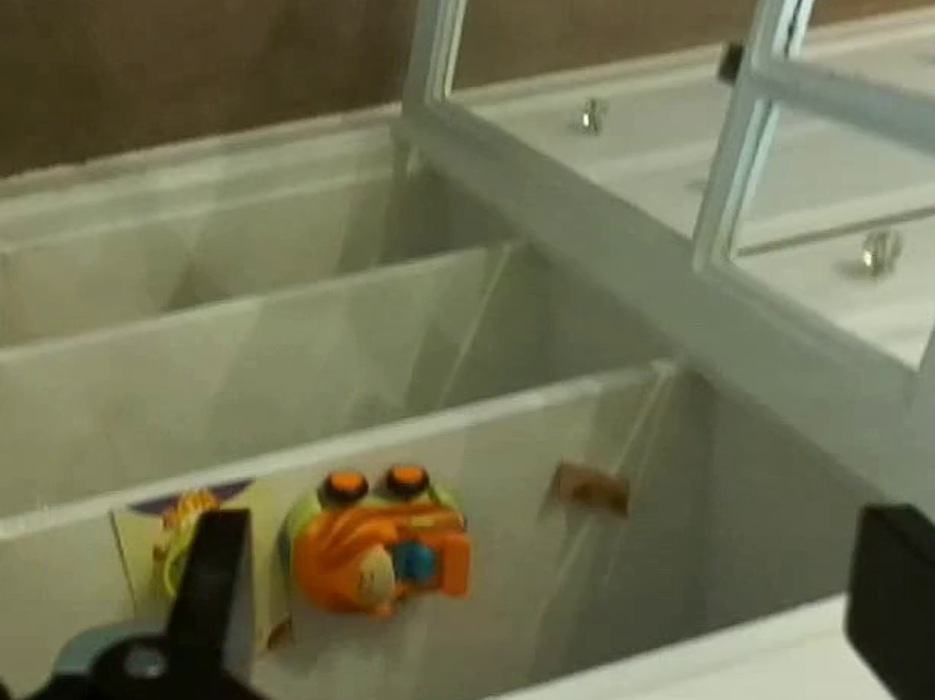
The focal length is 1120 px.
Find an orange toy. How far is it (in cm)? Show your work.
Pixel: (379, 546)
Endpoints: (284, 551), (468, 532)
Apparent size = √((468 − 284)² + (551 − 532)²) = 185 px
Physical size ≈ 12.5 cm
Distance = focal length × physical size / apparent size = 1120 × 12.5 / 185 = 75.7 cm
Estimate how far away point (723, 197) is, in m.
0.727
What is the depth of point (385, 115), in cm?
136.8
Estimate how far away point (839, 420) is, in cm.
60.9
